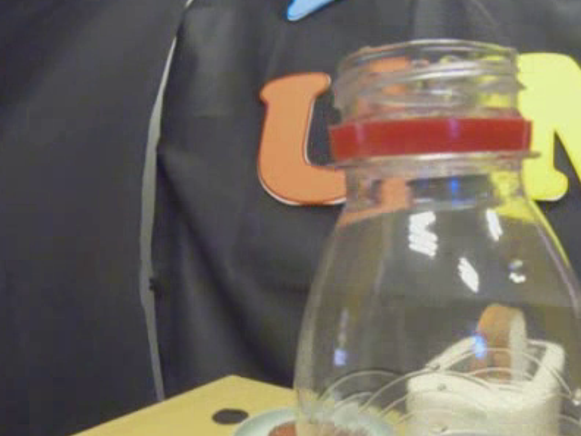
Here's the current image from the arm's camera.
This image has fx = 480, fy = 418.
camera to the spot at pixel (483, 197) distance pls
(Unit: cm) No need to be exact. Answer in JSON. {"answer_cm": 7}
Give the 3D distance separating the spot at pixel (401, 375) and the spot at pixel (239, 385). (Unit: cm) No need to be exact. Answer in JSON. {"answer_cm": 80}
what depth is the bottle near (452, 378) at
(Unit: cm) No need to be exact. Answer in JSON. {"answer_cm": 7}
